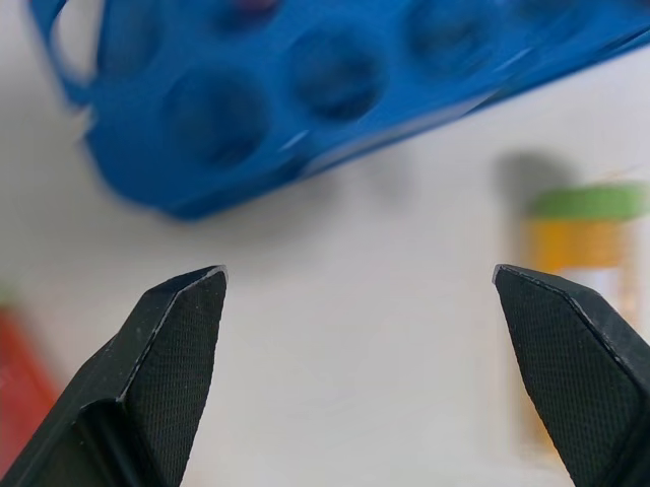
**what depth is the point at <462, 94> at
Measure in inches. Answer in JSON.**
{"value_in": 4.7}

**How far away does the point at <28, 360> sit from the point where this was shot (inches)? Answer in JSON.**
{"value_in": 5.7}

**Tell me the distance from the viewpoint to the point at <327, 202>. Measure in inches. Answer in JSON.**
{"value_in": 6.3}

**the point at <172, 280> vs the point at <324, 196>, which is further away
Answer in JSON.**
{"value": "point at <324, 196>"}

